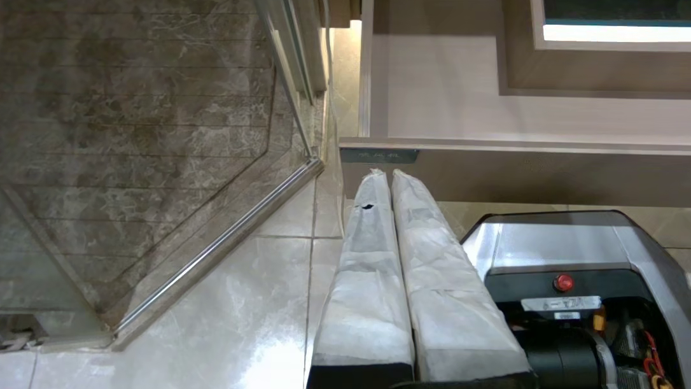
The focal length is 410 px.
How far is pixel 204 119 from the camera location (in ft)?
2.689

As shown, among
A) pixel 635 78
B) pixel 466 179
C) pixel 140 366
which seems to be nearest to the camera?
pixel 466 179

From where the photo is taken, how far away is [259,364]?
2.307 ft

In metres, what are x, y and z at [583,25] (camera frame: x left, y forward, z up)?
(-0.381, 0.663, 0.271)

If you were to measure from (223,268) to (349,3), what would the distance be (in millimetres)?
495

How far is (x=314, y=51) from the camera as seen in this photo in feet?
2.278

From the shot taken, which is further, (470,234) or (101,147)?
(101,147)

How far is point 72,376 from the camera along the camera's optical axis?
0.697m

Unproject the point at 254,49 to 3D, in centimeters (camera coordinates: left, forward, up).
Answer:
(18.9, 85.8, 29.8)

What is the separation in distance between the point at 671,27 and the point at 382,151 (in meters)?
0.578

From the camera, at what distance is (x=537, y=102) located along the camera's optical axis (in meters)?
0.621

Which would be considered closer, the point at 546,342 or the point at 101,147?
the point at 546,342

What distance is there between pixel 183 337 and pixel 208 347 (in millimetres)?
47

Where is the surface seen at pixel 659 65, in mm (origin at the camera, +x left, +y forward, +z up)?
(-429, 563, 176)

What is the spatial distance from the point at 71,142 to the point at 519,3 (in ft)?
2.669

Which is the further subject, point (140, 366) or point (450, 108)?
point (140, 366)

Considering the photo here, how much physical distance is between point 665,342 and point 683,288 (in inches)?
3.02

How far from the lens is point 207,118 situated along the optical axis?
2.690ft

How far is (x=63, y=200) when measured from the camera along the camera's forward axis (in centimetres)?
76.6

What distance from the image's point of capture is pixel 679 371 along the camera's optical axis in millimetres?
513

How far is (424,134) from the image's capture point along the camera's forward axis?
607 millimetres

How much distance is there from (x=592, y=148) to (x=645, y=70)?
25.2 centimetres

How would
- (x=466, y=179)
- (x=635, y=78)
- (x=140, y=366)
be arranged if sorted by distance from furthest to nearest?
(x=140, y=366)
(x=635, y=78)
(x=466, y=179)
